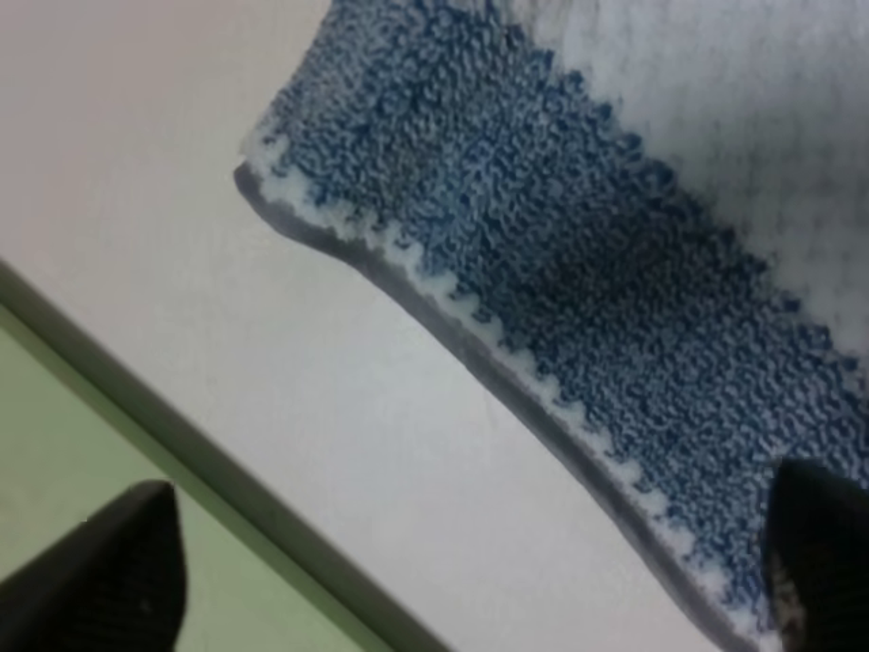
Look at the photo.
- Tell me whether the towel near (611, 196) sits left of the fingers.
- no
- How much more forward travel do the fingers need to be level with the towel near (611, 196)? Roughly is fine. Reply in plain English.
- Projected onto the approach axis, the distance from the fingertips to the towel near (611, 196) comes to 0.07 metres.
